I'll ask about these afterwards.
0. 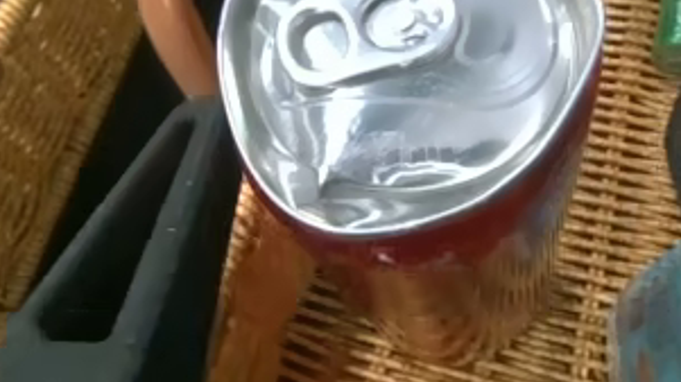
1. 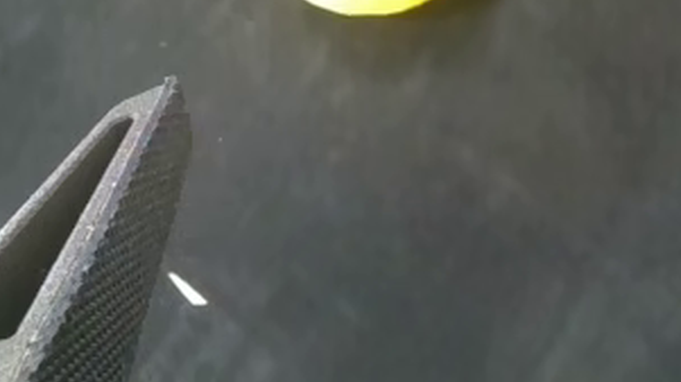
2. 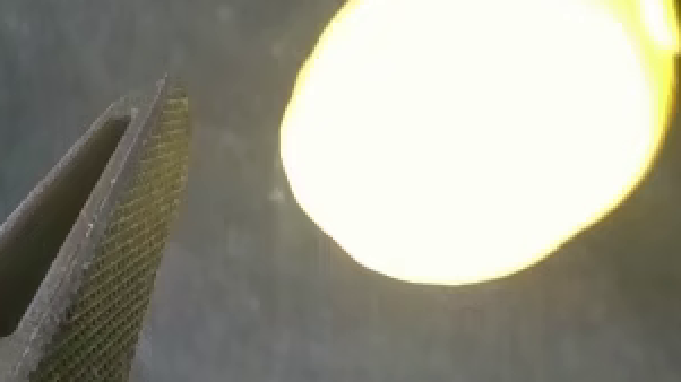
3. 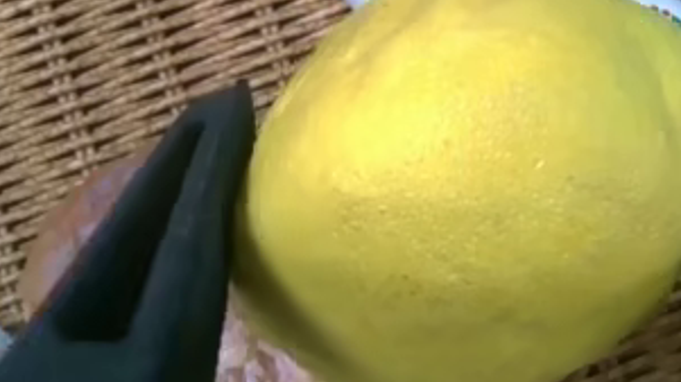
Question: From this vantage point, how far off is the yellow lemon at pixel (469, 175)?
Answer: 84mm

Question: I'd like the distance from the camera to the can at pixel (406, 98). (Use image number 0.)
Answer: 94mm

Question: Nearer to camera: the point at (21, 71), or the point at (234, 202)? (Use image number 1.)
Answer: the point at (234, 202)

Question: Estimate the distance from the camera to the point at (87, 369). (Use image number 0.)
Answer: 81mm

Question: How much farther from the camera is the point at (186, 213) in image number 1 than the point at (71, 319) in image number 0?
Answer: 237mm

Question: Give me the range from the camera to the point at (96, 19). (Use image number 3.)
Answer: 212mm

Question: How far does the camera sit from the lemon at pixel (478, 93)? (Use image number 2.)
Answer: 124mm

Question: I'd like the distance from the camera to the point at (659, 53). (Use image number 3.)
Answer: 98mm

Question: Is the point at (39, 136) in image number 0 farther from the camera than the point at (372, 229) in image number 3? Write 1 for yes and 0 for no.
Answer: 1

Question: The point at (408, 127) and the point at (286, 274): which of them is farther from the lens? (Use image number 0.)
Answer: the point at (286, 274)

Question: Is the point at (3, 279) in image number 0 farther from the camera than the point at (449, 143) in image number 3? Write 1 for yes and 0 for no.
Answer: 1

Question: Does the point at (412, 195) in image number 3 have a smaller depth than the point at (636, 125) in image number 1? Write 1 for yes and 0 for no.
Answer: 1

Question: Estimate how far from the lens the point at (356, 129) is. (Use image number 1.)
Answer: 301mm

